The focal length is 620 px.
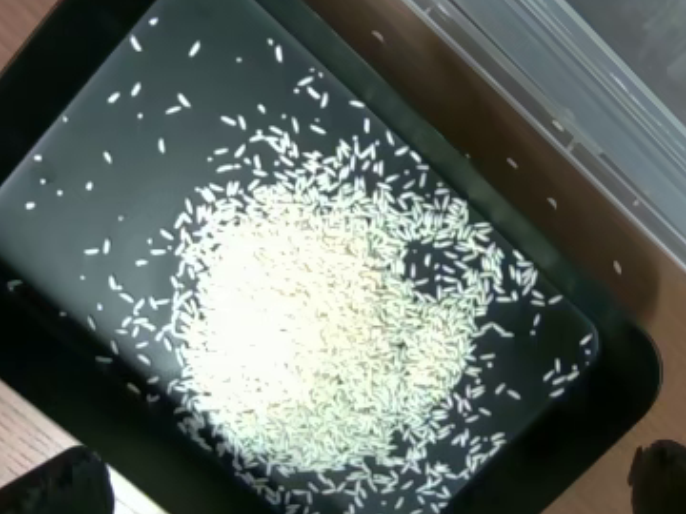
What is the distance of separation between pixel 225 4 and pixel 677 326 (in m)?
0.25

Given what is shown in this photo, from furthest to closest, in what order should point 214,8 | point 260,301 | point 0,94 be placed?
1. point 260,301
2. point 214,8
3. point 0,94

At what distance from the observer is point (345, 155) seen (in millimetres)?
265

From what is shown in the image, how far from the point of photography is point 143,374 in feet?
0.94

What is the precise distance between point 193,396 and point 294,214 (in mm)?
98

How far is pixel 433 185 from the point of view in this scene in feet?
0.88

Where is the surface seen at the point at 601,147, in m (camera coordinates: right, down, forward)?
(0.111, -0.047, 0.261)

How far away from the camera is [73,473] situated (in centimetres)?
8.7

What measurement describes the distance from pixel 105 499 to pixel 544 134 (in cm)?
22.6

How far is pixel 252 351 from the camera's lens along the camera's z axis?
283 mm

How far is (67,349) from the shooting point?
0.934 ft

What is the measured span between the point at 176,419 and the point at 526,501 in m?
0.16

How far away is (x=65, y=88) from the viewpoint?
0.845 ft

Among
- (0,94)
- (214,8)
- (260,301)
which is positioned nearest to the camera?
(0,94)

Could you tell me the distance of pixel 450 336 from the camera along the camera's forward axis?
28.0 centimetres

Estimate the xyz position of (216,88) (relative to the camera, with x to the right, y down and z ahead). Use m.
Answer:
(-0.053, -0.071, 0.262)

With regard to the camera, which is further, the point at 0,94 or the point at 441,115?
the point at 441,115

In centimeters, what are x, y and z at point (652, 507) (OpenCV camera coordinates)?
(4.6, 3.7, 8.9)

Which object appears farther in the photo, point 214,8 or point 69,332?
point 69,332

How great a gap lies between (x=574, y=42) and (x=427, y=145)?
104mm

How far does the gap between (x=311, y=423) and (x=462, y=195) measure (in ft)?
0.41

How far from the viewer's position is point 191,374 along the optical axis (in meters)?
0.29

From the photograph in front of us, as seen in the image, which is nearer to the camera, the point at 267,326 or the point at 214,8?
the point at 214,8
